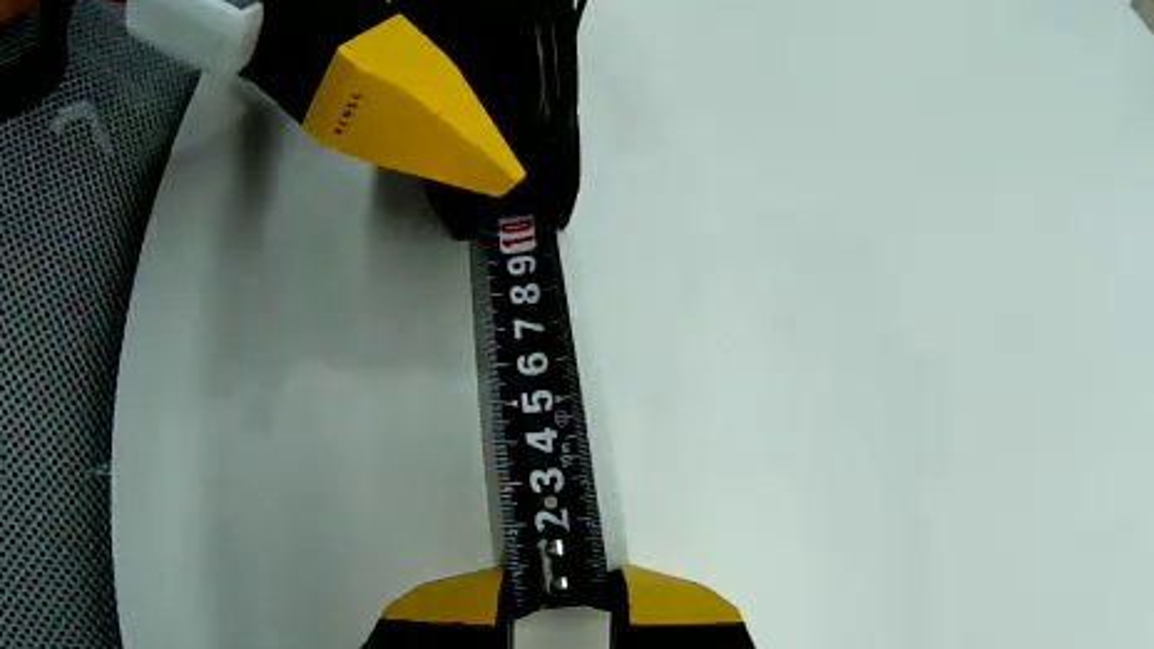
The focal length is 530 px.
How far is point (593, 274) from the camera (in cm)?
15.5
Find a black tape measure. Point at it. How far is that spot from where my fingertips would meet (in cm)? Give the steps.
Where the fingertips would meet: at (578, 549), depth ≈ 12.5 cm
Black tape measure: at (553, 558), depth ≈ 10.8 cm
Ahead = object depth - fingertip depth = 10.8 - 12.5 = -1.7 cm
Right of the fingertips ≈ -0.6 cm
Down from the fingertips ≈ -0.6 cm
Distance = √(ahead² + right² + down²) = √((-1.7)² + (-0.6)² + (-0.6)²) = 1.9 cm
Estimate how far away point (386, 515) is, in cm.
13.1
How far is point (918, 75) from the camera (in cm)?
18.9
